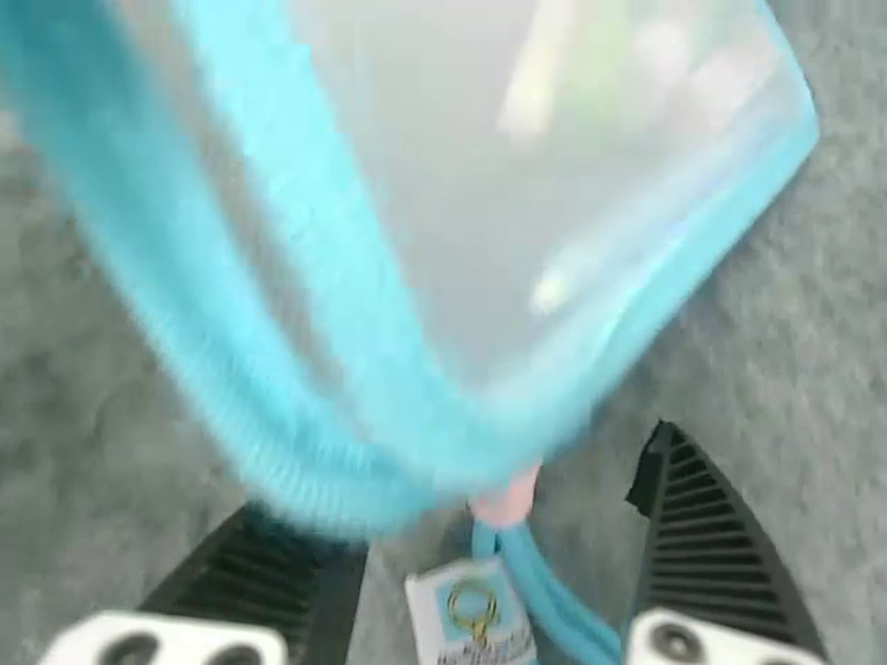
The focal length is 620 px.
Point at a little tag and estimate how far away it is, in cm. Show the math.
Pixel: (471, 610)
Opposite edges: (413, 628), (522, 607)
Size in the image = √((522 - 413)² + (628 - 607)²) = 111 px
Physical size ≈ 2.9 cm
Distance = focal length · physical size / size in the image = 620 · 2.9 / 111 = 16.2 cm
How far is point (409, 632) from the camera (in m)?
0.159
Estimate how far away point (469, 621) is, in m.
0.162
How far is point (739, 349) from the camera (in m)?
0.195
